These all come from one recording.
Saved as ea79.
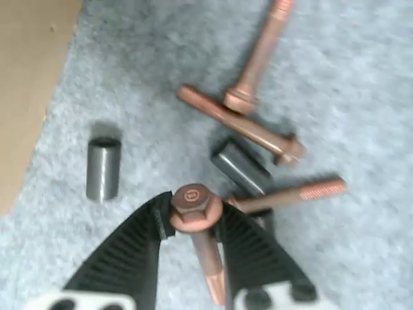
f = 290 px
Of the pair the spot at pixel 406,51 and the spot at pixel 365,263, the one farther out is the spot at pixel 365,263.
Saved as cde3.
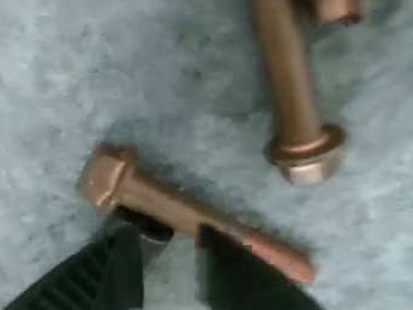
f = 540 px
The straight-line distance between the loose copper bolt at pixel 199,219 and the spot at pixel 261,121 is 3.1 cm.
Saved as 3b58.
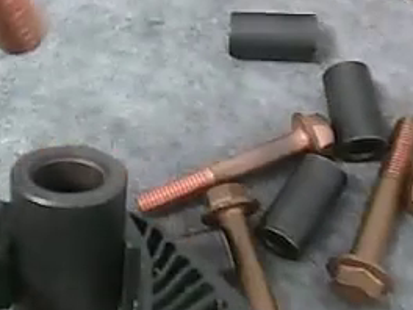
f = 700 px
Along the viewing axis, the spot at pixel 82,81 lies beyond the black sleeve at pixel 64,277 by 17.0 cm.
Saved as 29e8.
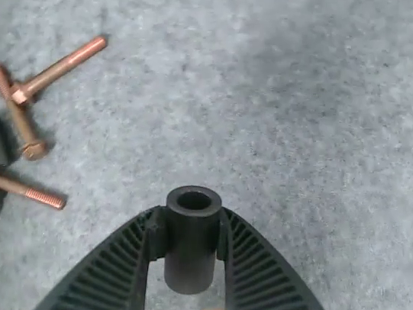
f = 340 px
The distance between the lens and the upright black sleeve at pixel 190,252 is 12.4 cm.
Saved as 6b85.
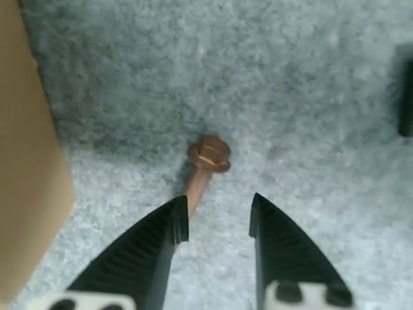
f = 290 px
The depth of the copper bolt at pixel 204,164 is 13.3 cm.
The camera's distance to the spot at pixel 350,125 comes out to 14.0 cm.
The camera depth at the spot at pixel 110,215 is 15.4 cm.
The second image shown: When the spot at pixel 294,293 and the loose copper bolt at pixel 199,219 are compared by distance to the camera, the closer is the spot at pixel 294,293.
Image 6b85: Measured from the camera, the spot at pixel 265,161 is 14.5 cm away.
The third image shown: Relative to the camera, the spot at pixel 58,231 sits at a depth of 11.7 cm.
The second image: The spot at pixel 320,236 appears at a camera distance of 16.4 cm.
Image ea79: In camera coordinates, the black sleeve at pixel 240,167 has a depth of 16.0 cm.
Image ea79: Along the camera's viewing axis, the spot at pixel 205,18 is 14.3 cm out.
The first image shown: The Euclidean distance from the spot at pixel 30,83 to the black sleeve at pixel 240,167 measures 10.7 cm.
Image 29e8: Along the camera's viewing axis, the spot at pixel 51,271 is 26.2 cm out.
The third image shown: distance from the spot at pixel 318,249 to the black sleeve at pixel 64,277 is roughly 14.7 cm
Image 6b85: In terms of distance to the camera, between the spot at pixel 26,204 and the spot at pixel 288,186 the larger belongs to the spot at pixel 288,186.
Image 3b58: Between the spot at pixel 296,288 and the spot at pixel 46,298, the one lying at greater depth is the spot at pixel 296,288.
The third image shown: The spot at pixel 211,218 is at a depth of 24.8 cm.
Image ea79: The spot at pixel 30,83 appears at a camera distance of 12.6 cm.
